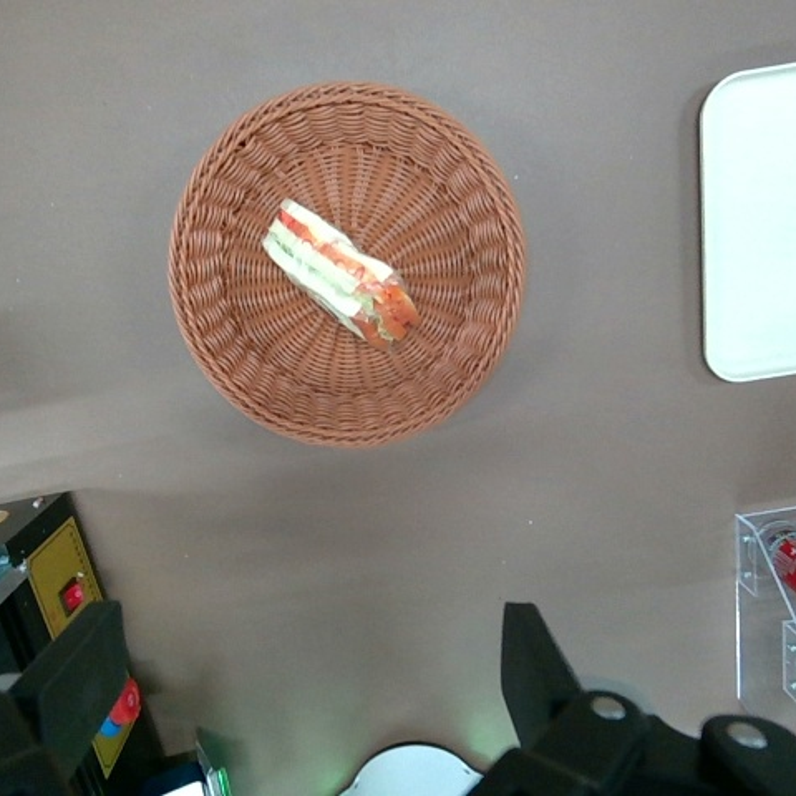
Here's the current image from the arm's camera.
Question: Does the sandwich lie closer than 80 centimetres to the tips of the claw? True or false?
Answer: True.

